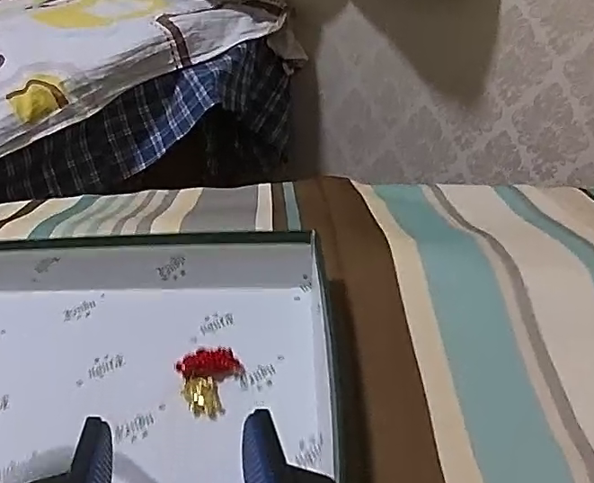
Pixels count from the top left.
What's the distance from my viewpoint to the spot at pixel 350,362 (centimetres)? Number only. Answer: 24.7
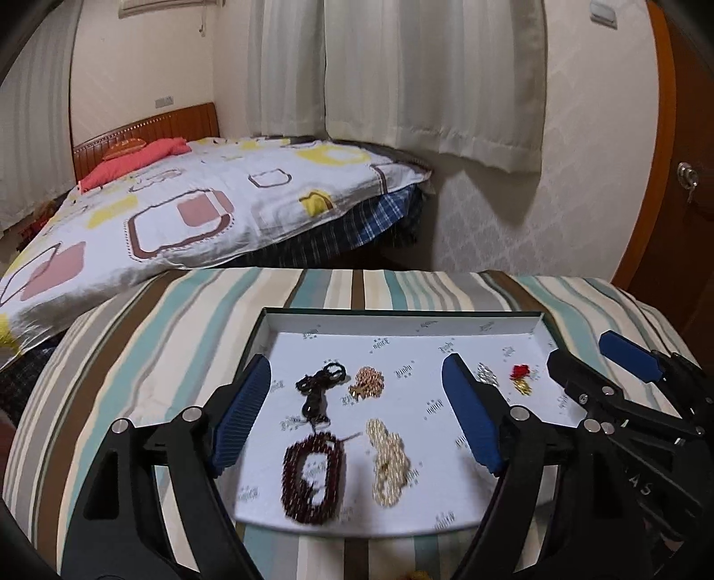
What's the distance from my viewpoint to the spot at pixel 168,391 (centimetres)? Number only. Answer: 21.9
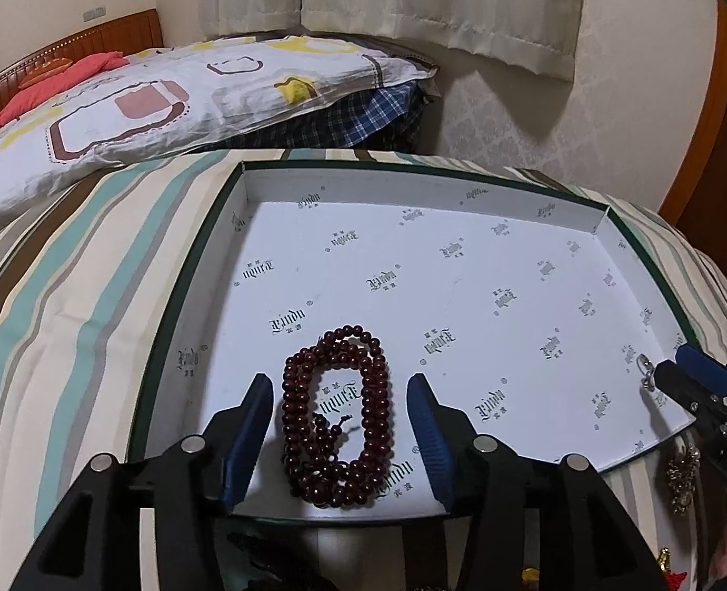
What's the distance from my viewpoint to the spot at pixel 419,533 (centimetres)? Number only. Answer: 10.0
